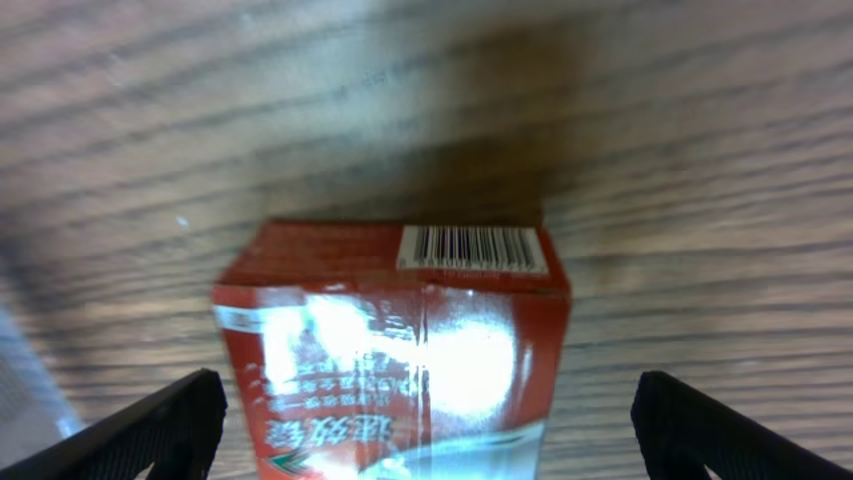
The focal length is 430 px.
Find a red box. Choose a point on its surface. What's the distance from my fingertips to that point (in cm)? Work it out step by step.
Where the fingertips would meet: at (421, 397), depth ≈ 9.5 cm
Red box: at (392, 322), depth ≈ 8.4 cm
Ahead = object depth - fingertip depth = 8.4 - 9.5 = -1.1 cm
Right of the fingertips ≈ -0.6 cm
Down from the fingertips ≈ -1.9 cm
Total distance = √(ahead² + right² + down²) = √((-1.1)² + (-0.6)² + (-1.9)²) = 2.3 cm
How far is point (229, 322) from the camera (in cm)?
8.4
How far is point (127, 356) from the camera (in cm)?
13.3
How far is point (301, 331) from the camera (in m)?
0.084
